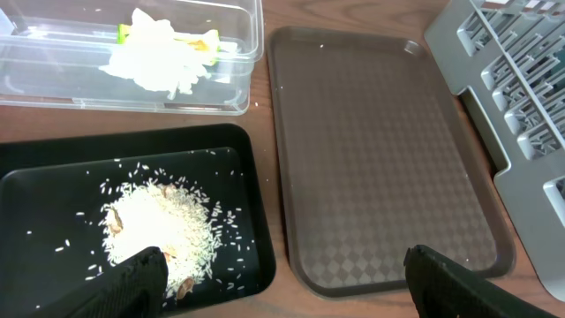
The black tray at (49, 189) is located 32 cm from the end effector's fingertips.
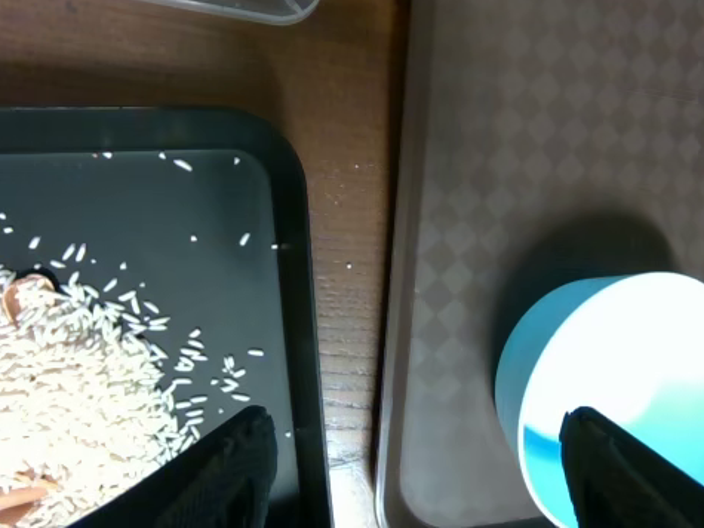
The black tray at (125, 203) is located 14 cm from the end effector's fingertips.
